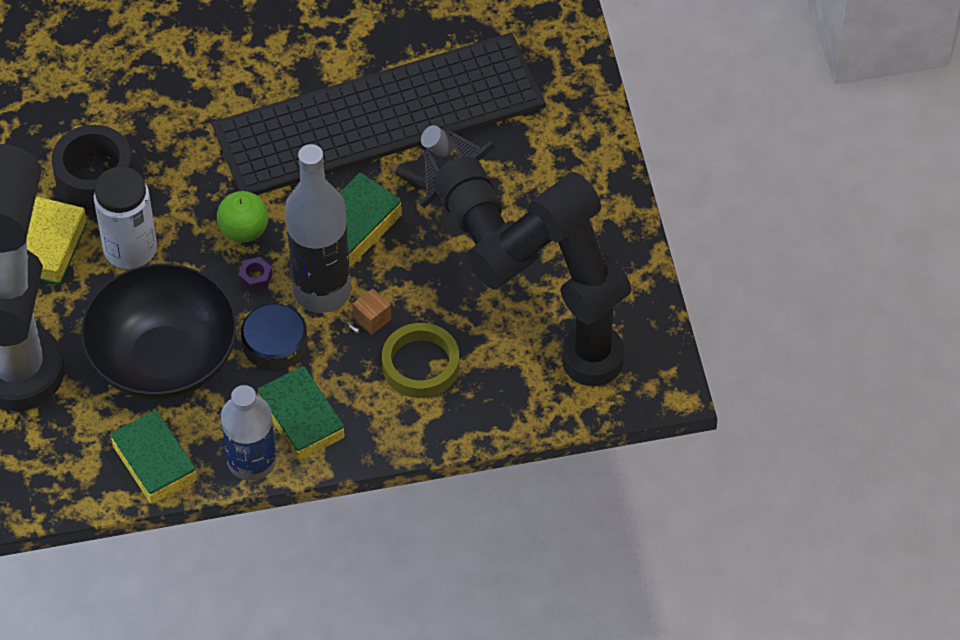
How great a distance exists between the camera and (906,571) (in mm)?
4739

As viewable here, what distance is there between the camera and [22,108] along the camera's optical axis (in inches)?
172.93

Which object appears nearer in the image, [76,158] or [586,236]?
[586,236]

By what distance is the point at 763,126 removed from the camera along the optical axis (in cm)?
517.9

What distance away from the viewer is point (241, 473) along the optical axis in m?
4.062

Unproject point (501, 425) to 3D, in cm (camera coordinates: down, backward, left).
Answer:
(13.5, -411.5, -2.7)

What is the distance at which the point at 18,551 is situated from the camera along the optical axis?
13.277ft

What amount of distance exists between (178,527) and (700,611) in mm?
782

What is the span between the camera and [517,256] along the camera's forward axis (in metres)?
3.978

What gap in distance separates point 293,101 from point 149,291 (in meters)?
0.361

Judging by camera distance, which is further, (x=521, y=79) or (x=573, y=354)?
(x=521, y=79)

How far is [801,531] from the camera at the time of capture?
15.672ft

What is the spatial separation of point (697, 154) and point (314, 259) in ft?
3.935

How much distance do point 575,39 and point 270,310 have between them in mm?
617

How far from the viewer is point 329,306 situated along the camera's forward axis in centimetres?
420.0

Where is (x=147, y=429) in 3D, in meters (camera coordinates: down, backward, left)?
(0.138, -4.079, 0.420)
